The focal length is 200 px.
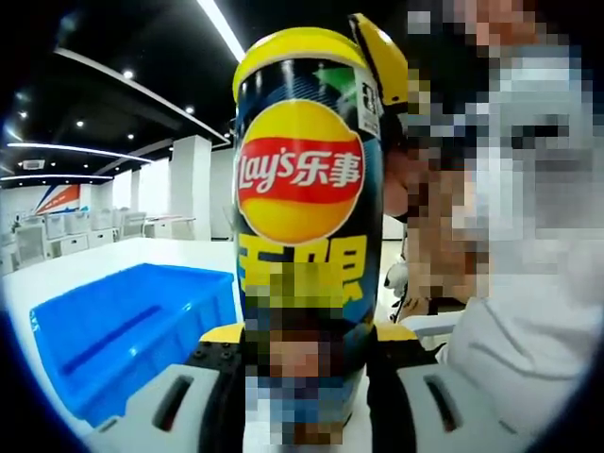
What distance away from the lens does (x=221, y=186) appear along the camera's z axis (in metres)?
4.611

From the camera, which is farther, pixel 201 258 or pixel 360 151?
pixel 201 258

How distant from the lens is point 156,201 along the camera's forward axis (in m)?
4.111

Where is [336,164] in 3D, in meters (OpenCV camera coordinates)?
(0.008, -0.018, 0.054)

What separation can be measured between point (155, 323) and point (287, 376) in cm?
24.5

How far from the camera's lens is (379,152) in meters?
0.064

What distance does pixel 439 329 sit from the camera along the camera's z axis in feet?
1.008

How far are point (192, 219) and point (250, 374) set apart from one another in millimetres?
3746

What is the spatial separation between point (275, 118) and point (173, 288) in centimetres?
26.6

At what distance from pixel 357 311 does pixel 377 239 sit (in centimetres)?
2.7

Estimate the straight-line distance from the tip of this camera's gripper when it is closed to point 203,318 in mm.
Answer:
97

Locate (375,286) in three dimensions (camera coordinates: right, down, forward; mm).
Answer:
(26, 22, 72)

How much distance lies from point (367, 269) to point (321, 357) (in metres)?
0.036

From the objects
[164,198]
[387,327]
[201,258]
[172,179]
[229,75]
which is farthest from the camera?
[164,198]

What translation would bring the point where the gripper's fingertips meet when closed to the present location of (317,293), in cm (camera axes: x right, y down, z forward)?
(0.5, -3.1, -6.5)

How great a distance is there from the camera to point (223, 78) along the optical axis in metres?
2.152

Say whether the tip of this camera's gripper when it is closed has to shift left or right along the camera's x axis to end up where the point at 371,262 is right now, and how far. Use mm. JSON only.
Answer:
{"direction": "right", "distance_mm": 24}

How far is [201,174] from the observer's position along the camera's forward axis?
375.0 centimetres

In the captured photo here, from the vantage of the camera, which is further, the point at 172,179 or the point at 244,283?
the point at 172,179

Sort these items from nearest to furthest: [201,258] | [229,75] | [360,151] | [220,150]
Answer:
[360,151] < [201,258] < [229,75] < [220,150]

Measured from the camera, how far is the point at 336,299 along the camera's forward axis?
61 mm

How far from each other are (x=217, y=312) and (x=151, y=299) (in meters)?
0.150

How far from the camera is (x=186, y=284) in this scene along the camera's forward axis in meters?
0.215

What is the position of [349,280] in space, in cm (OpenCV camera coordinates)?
(1.3, 1.6, 6.0)

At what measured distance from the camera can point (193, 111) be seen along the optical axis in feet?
8.960

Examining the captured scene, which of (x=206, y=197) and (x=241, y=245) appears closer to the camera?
(x=241, y=245)

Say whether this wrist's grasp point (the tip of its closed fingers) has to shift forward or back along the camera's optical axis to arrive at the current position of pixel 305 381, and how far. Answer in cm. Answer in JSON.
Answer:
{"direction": "back", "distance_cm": 6.5}
